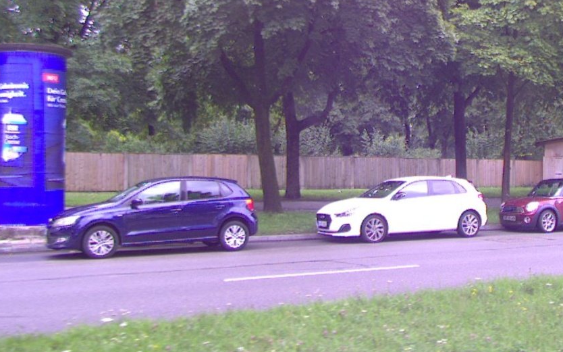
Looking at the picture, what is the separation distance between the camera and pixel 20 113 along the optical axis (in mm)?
15283

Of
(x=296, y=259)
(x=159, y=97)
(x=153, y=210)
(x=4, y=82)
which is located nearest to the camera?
(x=296, y=259)

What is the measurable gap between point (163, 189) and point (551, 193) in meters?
9.98

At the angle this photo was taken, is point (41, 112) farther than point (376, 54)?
No

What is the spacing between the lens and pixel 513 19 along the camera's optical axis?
20169mm

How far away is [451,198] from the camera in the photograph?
51.5ft

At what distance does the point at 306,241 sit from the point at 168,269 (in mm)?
4735

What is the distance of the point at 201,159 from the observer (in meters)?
35.3

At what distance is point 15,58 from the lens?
15209 millimetres

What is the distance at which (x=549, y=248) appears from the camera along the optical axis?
11321 mm

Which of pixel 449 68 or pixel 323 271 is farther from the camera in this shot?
pixel 449 68

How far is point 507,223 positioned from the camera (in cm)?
1792

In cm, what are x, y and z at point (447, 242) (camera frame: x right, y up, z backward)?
(334, -130, -1305)

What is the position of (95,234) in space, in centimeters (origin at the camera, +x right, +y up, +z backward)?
(-326, -99, -1273)

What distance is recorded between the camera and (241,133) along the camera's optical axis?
36.8 m

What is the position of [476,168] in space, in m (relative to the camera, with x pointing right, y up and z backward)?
(12.66, 0.46, -42.00)

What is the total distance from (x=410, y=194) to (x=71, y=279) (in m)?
8.26

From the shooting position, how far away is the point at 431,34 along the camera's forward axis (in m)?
15.7

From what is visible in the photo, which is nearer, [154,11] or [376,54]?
[154,11]

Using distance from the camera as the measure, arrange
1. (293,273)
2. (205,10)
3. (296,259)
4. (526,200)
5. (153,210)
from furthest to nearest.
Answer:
(526,200), (205,10), (153,210), (296,259), (293,273)

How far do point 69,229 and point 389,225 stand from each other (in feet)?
21.8

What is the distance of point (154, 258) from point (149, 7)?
295 inches

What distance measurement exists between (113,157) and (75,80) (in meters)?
4.05
